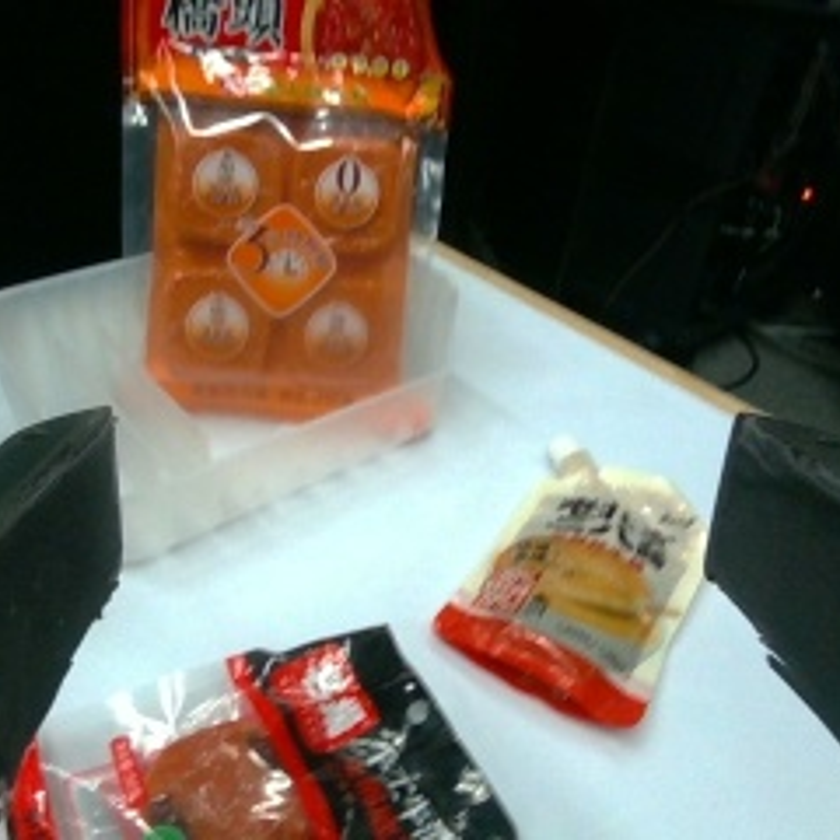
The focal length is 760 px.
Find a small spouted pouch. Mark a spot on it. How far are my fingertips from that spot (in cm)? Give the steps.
Where the fingertips would meet: pixel (397, 463), depth ≈ 11.2 cm
Small spouted pouch: pixel (575, 579), depth ≈ 34.6 cm
Ahead = object depth - fingertip depth = 34.6 - 11.2 = 23.4 cm
Right of the fingertips ≈ 10.0 cm
Down from the fingertips ≈ 6.7 cm
Straight-line distance = √(ahead² + right² + down²) = √(23.4² + 10.0² + 6.7²) = 26.3 cm
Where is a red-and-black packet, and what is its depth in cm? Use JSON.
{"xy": [274, 750], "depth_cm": 27.2}
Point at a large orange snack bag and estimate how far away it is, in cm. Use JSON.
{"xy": [285, 201], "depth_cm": 42.6}
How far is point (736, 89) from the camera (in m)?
1.35
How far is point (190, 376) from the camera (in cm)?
44.2
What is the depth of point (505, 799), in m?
0.28
